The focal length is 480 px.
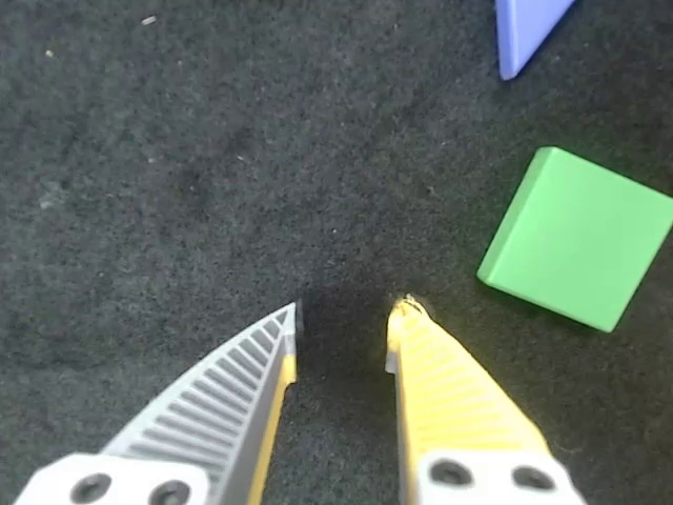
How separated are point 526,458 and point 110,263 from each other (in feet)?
0.41

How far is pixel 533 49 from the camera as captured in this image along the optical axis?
0.12m

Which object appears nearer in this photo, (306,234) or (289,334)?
(289,334)

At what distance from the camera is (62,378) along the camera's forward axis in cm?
14.8

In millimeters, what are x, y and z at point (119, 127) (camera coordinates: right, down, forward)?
(-60, -35, 140)

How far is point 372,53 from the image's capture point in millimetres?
131

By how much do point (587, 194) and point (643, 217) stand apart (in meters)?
0.02

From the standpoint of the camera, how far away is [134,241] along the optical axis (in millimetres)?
146

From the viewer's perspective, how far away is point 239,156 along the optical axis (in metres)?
0.14

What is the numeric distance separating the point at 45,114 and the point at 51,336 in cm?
6.6

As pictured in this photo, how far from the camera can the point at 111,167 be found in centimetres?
14.3

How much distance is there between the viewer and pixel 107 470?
73 mm

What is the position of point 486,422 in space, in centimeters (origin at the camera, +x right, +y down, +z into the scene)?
(3.0, 3.2, 8.8)

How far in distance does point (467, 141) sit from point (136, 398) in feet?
0.41

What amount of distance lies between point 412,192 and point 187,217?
0.07 metres

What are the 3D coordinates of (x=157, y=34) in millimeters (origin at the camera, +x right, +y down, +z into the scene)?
(-46, -59, 133)

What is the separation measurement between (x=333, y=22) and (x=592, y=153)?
3.09 inches

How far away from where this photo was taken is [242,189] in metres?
0.14

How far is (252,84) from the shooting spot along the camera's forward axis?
135mm
